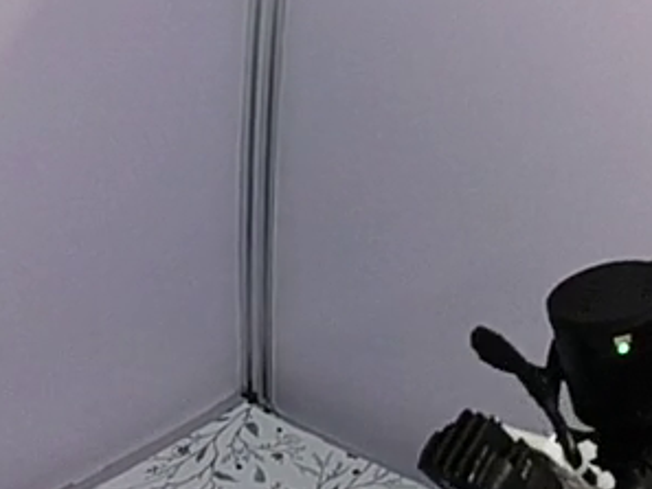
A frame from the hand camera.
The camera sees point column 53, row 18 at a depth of 63 cm.
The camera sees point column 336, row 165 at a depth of 84 cm.
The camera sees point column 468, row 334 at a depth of 79 cm.
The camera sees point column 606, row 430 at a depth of 30 cm.
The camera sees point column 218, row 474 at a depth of 81 cm.
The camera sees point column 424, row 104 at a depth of 75 cm.
